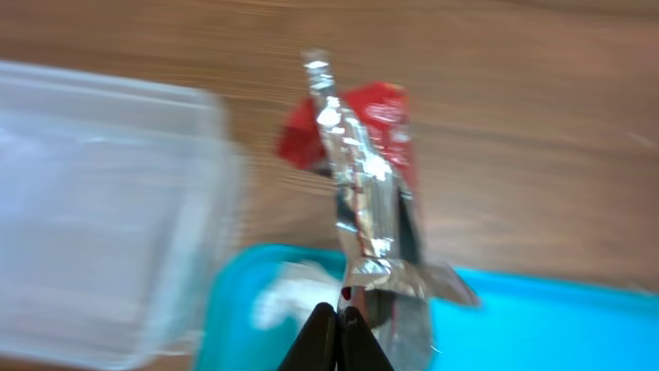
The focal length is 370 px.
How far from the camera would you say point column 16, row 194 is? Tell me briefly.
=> Roughly 14.0 in.
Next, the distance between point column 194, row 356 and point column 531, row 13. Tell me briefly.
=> Roughly 18.8 in.
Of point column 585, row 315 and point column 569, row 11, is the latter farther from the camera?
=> Yes.
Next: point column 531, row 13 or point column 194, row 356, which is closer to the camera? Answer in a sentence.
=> Point column 194, row 356 is closer to the camera.
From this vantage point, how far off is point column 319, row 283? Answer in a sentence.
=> I'd estimate 12.4 in.
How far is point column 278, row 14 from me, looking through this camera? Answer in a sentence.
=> It's roughly 16.3 in from the lens.
